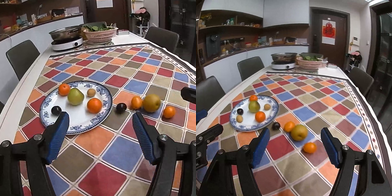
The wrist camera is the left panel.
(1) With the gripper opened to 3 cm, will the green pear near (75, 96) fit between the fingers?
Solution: nope
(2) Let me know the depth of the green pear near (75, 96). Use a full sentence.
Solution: The distance between the lens and the green pear near (75, 96) is 329 mm.
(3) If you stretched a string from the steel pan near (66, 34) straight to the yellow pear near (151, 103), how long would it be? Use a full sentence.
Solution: A straight line from the steel pan near (66, 34) to the yellow pear near (151, 103) would be 725 mm long.
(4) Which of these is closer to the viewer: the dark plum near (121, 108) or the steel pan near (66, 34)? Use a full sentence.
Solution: The dark plum near (121, 108) and the steel pan near (66, 34) differ in depth, and the closer of them is the dark plum.
